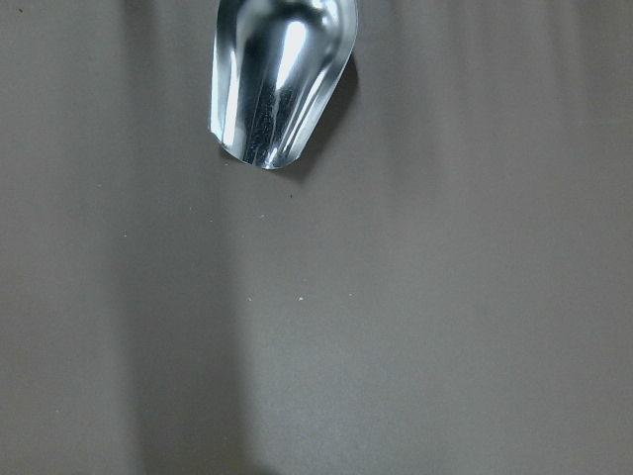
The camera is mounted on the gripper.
Q: What's the range from the camera to the metal scoop at pixel 277,79?
a. 578 mm
b. 319 mm
A: b.
Q: How far does the camera sit from the point at 423,159?
a. 350 mm
b. 186 mm
A: a.
Q: How far is the metal scoop at pixel 277,79 from the point at 451,63?
a. 213 mm
b. 336 mm
c. 86 mm
d. 135 mm
A: d.
Q: So how far away from us is the point at 325,447 in this picture?
a. 151 mm
b. 231 mm
c. 99 mm
d. 352 mm
A: d.
